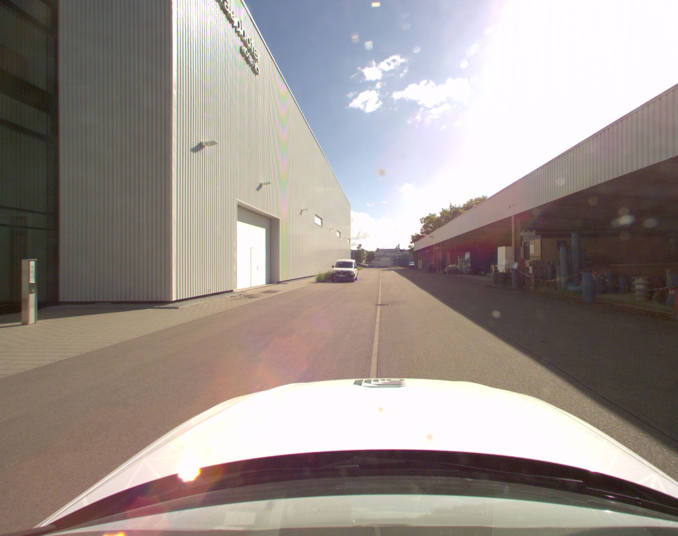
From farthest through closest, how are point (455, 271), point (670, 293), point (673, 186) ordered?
point (455, 271), point (673, 186), point (670, 293)

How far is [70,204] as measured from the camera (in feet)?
38.0

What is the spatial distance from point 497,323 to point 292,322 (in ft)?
16.5

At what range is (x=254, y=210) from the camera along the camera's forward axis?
1867 centimetres

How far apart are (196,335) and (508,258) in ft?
64.4

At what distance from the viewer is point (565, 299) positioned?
10143 millimetres

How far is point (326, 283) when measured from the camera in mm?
22247

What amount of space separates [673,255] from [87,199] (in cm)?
2957

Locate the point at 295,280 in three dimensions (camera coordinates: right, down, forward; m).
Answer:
(-3.28, 0.95, 25.24)

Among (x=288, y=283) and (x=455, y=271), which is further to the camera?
(x=455, y=271)

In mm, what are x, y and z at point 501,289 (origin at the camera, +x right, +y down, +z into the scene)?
(8056, 1058, 14515)

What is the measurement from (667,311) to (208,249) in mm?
14955

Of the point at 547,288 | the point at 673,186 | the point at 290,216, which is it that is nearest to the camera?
the point at 547,288

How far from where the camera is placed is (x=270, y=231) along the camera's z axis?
72.0 ft

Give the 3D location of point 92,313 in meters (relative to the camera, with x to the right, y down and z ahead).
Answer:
(-7.04, 1.28, 10.01)

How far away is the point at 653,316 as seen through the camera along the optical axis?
21.9 feet

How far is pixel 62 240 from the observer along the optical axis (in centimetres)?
1162

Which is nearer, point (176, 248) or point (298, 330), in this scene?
point (298, 330)

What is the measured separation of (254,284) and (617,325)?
17237mm

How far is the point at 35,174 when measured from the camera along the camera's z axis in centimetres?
1175

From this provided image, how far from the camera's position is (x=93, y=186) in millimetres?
11418

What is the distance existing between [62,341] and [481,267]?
29064 mm
